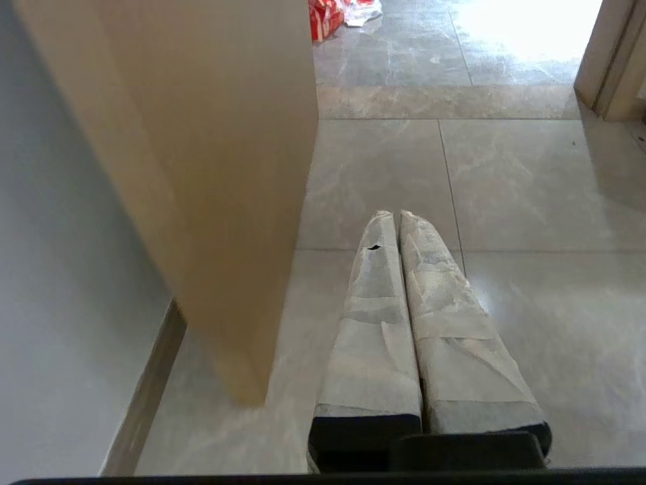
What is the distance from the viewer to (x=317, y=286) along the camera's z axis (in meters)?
0.991

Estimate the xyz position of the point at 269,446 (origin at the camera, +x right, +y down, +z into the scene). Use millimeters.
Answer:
(-89, 346, 751)

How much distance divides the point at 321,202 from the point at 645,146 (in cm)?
101.7

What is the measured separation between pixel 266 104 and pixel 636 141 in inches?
46.69

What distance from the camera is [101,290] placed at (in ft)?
2.216

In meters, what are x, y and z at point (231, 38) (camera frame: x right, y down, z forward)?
(-0.125, -0.285, 0.629)

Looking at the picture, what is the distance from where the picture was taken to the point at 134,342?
29.92 inches

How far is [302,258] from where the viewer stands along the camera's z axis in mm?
1058

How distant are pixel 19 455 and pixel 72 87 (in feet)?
1.388

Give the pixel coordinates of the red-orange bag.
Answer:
(324, 16)

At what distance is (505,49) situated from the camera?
1.839 m

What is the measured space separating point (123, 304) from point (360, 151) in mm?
855

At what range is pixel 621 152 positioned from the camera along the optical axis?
126.5 centimetres

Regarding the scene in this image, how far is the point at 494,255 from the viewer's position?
1013mm

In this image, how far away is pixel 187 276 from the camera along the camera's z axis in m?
0.527

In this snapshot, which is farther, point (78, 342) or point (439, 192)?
point (439, 192)

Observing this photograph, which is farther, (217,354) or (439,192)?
(439,192)

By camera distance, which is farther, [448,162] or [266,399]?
[448,162]
